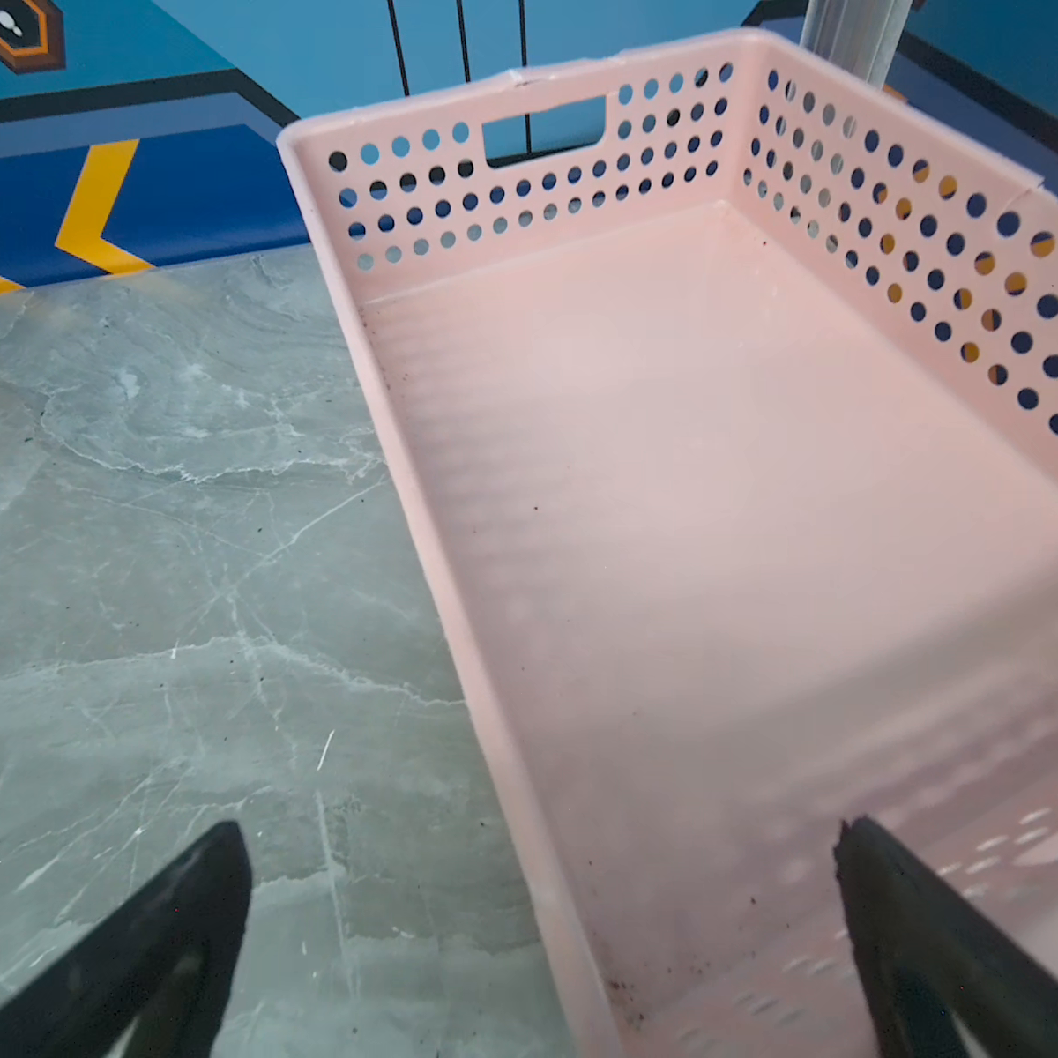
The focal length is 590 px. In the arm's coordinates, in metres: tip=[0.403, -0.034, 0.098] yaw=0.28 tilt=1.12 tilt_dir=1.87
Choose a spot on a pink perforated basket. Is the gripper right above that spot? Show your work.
Pink perforated basket: pixel (426, 515)
Spot straight below the gripper: (548, 859)
Offset right in the image: about -0.030 m
Offset up in the image: about 0.070 m
Image right, in the arm's axes = (cos(yaw), sin(yaw)) = (cos(0.28), sin(0.28)) = (0.961, 0.276)
Image up, in the arm's axes = (-sin(yaw), cos(yaw)) = (-0.276, 0.961)
Move = offset right * image right + offset up * image up = -0.030 * (0.961, 0.276) + 0.070 * (-0.276, 0.961) = (-0.048, 0.059) m
Target = tip + move = (0.403, -0.034) + (-0.048, 0.059) = (0.355, 0.025) m
Length of the move = sqrt((-0.048)^2 + 0.059^2) = 0.076 m
Lined up (within 0.02 m)? 0.076 >= 0.02, so no
